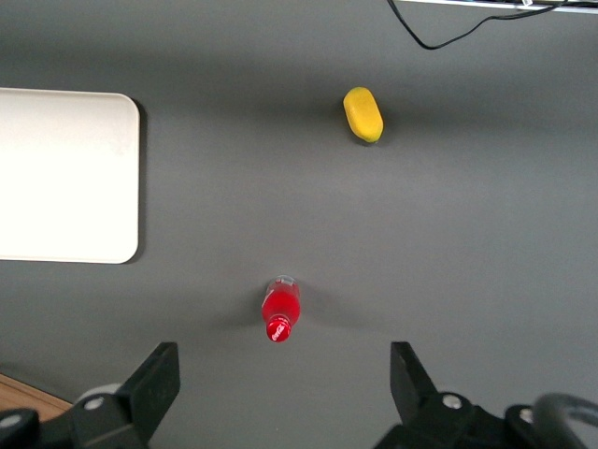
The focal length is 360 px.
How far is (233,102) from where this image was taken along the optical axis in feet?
1.870

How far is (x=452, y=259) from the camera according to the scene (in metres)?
0.599

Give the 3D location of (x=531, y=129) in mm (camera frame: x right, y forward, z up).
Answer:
(376, 589, 157)

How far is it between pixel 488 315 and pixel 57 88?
2.598 feet

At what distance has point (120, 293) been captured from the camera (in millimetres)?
583

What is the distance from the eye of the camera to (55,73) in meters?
0.557

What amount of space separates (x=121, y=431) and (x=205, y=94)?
0.557 metres

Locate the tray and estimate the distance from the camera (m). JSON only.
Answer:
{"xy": [65, 178], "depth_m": 0.568}

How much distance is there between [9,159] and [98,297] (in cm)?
25.9

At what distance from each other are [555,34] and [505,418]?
0.705m

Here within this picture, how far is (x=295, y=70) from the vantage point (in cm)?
57.0

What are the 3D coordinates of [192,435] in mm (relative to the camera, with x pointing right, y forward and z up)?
(-188, 602, -355)

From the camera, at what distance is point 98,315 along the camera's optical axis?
584 mm

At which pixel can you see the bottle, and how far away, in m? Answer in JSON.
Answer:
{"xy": [281, 310], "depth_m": 0.449}

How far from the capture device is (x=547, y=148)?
0.592 metres

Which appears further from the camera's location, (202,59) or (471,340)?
(471,340)

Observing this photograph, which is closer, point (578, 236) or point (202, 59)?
point (202, 59)

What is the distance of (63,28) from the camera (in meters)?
0.554
